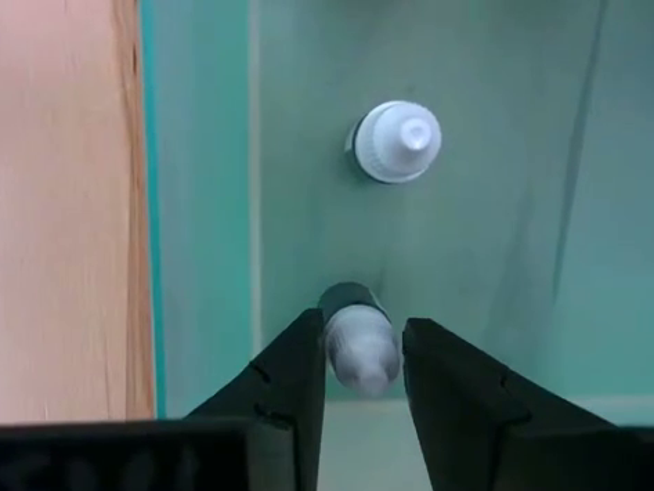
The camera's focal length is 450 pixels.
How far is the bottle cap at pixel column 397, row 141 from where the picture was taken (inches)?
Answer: about 3.4 in
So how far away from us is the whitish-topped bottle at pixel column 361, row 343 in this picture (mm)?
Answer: about 101 mm
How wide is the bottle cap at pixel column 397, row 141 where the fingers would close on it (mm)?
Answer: about 18 mm
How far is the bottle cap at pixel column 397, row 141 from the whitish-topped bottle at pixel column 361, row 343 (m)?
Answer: about 0.045 m
